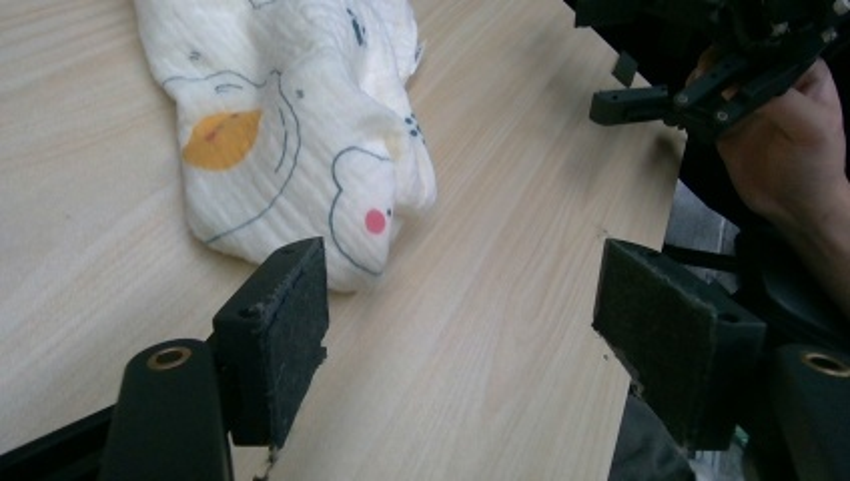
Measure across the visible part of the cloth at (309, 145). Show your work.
Physical span ≈ 9.7 cm
Edges: (181, 145), (423, 145)
Span in the image = 423 - 181 = 242 px
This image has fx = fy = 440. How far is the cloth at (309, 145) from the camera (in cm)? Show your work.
Depth = focal length × physical span / span in the image = 440 × 9.7 / 242 = 17.6 cm
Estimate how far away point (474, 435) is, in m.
0.183
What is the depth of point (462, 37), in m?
0.306
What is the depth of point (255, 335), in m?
0.067
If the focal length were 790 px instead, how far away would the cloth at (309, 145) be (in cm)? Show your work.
Depth = focal length × physical span / span in the image = 790 × 9.7 / 242 = 31.7 cm
